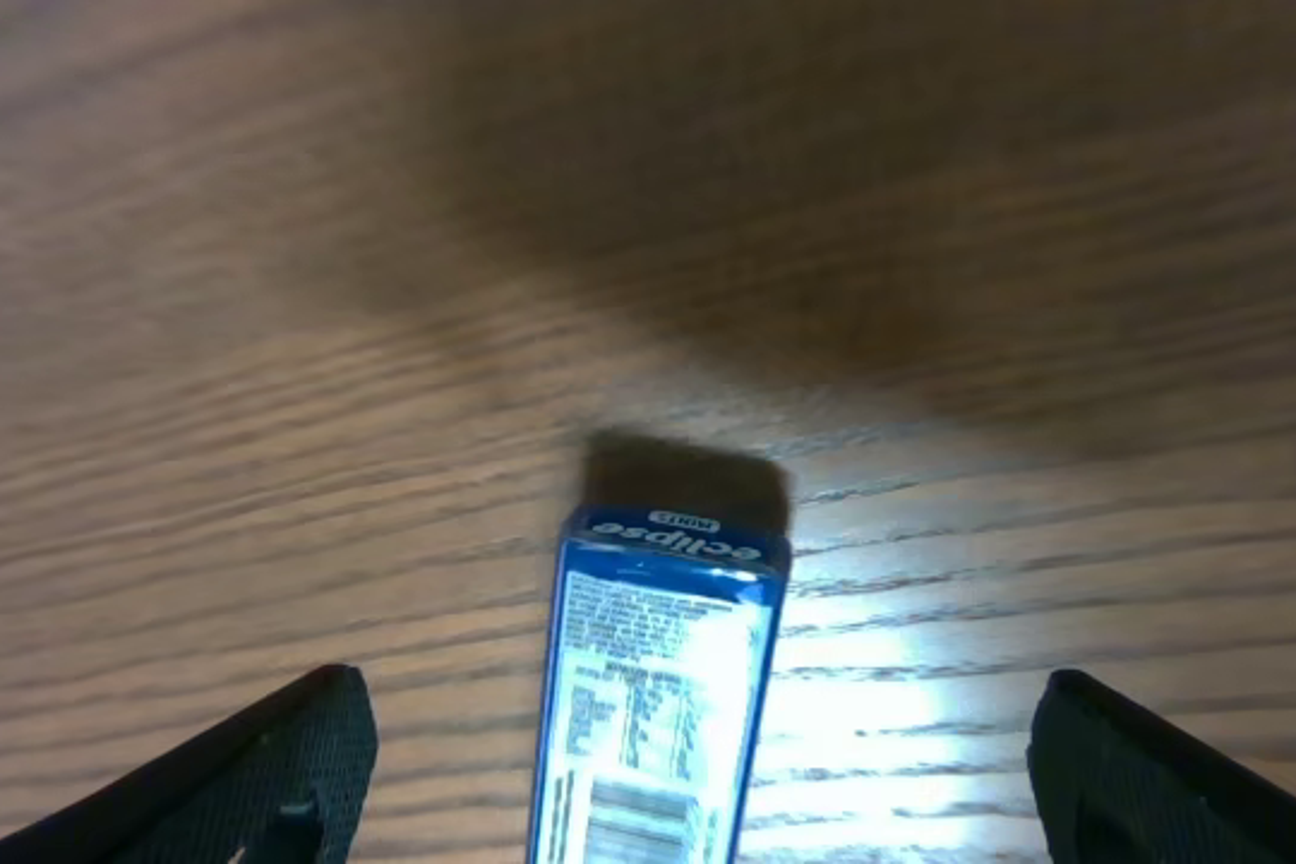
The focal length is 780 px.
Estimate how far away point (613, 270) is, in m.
0.14
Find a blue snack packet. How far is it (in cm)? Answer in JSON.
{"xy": [670, 577], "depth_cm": 12.8}
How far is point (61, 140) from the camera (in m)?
0.15
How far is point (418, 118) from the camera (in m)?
0.14
